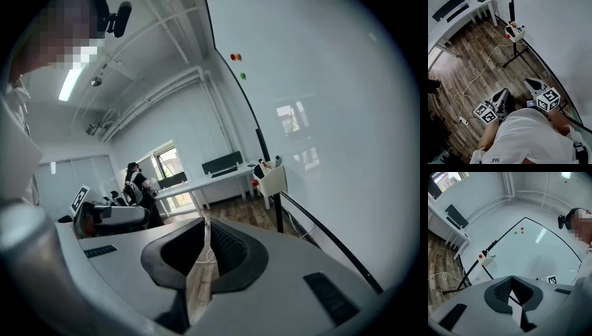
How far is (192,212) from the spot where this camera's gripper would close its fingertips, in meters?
2.417

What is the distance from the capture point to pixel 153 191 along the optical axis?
1847mm

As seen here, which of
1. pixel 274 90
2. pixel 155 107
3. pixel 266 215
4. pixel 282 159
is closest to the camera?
pixel 274 90

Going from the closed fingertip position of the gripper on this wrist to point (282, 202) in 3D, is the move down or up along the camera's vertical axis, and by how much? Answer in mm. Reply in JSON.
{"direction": "down", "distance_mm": 423}

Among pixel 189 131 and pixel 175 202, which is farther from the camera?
pixel 175 202

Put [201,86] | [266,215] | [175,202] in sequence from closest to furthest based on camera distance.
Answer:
[266,215]
[201,86]
[175,202]

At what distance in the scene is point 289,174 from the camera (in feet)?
0.958

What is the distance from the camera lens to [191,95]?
1901mm

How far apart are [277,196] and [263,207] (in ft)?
4.157

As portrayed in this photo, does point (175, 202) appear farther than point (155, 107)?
Yes

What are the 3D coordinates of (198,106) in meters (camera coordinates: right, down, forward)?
(-0.204, -1.327, 1.922)

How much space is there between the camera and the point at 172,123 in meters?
2.080

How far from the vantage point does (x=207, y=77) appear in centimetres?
171.2

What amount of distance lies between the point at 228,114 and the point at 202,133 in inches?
26.00

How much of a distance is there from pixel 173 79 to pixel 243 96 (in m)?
1.421

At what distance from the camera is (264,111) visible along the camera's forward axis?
309 mm

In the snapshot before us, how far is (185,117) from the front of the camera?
6.597 feet

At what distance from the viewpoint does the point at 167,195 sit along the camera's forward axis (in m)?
1.674

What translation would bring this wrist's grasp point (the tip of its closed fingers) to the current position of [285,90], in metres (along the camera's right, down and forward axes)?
(0.188, -0.237, 0.055)

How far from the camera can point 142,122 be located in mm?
2199

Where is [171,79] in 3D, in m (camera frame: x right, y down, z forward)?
(-0.756, -1.782, 1.525)

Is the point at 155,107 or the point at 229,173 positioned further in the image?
the point at 155,107

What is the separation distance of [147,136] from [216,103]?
6.016 ft

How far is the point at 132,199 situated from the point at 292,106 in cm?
206.1

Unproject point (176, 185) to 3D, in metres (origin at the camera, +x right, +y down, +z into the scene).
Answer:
(-0.722, 0.386, 2.176)

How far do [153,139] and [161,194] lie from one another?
136.4cm

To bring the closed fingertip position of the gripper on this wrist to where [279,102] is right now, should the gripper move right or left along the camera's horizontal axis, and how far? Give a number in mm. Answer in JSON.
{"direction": "right", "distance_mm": 201}
